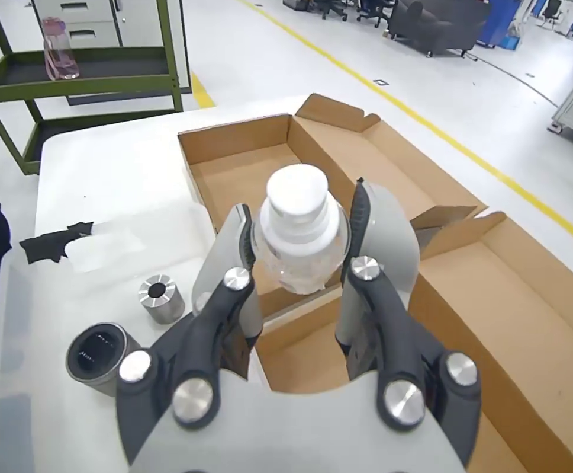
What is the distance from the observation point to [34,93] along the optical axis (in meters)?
0.929

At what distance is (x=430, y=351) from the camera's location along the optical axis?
0.244ft

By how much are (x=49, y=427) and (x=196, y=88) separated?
1949mm

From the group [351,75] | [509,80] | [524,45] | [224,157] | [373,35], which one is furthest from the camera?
[524,45]

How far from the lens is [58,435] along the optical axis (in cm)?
28.3

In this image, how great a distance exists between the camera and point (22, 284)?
0.965 ft

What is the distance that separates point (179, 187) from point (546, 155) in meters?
2.210

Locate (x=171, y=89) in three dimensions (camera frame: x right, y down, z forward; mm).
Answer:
(-450, -564, 1058)

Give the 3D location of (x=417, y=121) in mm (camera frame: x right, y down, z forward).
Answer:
(858, -759, 1721)

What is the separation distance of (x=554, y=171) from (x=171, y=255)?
213.9 cm

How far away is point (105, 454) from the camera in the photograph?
0.278 metres

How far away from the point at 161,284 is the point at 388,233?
0.292 m

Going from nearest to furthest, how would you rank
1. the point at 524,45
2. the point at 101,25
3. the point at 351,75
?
the point at 101,25, the point at 351,75, the point at 524,45

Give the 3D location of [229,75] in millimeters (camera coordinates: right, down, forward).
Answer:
(-428, -1157, 1950)

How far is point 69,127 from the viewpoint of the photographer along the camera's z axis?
52.08 inches

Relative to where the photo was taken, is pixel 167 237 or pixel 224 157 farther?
pixel 224 157

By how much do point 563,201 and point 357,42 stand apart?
7.735 feet

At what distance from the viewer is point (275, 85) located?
6.223ft

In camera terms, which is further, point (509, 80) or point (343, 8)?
point (343, 8)

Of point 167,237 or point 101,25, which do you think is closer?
point 167,237

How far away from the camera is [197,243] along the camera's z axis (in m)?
0.385

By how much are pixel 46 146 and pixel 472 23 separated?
11.425ft

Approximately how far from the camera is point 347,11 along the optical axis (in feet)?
11.223
